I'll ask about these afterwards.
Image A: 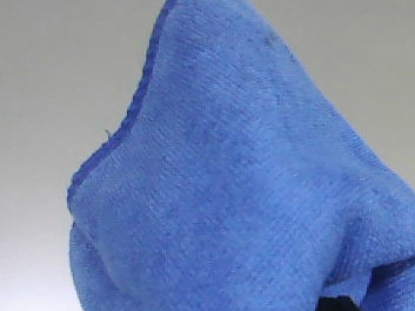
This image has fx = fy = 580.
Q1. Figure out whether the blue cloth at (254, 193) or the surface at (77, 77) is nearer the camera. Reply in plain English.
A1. The blue cloth at (254, 193), I think.

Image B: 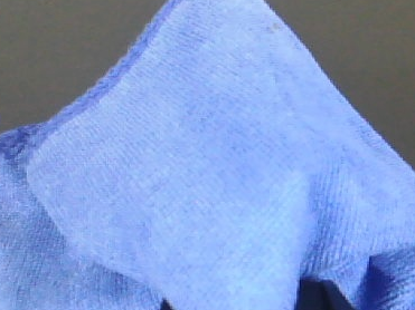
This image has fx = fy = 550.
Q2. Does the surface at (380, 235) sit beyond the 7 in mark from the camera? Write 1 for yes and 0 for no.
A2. 0

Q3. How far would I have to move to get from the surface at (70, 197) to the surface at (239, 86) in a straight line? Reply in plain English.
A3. Somewhere around 1.8 in.

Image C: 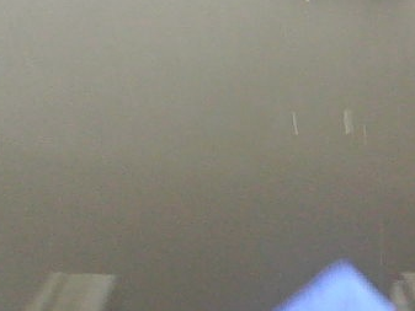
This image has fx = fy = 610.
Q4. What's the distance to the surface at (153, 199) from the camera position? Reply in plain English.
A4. 20.3 in.

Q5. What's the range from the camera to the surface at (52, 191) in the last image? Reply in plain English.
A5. Roughly 21.5 in.

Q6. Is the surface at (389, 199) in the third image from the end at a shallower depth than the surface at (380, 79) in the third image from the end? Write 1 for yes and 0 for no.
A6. 1

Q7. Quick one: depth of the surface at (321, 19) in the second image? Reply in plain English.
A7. 7.9 in, roughly.

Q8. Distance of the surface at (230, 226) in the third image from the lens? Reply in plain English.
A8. Maybe 18.9 in.

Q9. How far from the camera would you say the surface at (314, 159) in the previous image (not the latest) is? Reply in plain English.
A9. Roughly 4.6 in.

